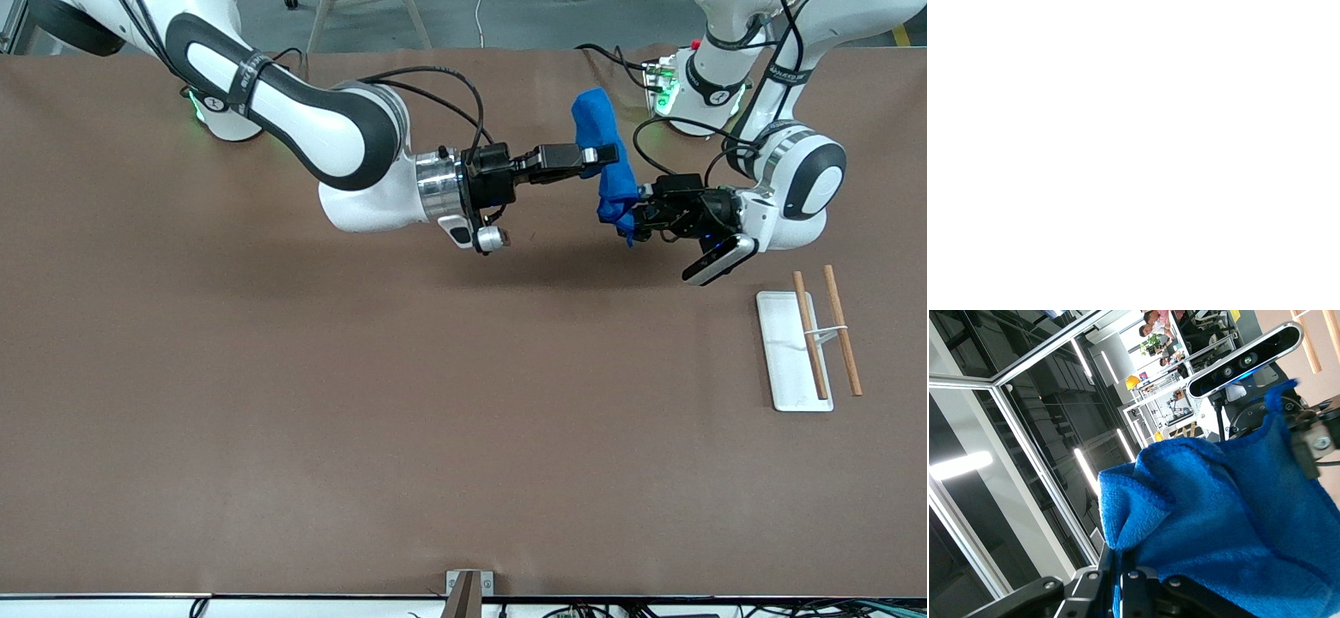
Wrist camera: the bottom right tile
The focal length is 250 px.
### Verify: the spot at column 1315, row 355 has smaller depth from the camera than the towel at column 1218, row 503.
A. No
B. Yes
A

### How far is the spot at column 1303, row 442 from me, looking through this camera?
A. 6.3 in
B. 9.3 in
A

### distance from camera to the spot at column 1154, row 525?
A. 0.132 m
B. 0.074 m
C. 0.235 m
A

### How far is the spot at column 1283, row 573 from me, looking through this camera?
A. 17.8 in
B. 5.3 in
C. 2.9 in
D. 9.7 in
B

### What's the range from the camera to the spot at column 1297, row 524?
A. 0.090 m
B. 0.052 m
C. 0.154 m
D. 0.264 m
C

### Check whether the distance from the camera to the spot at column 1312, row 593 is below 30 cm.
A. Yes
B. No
A

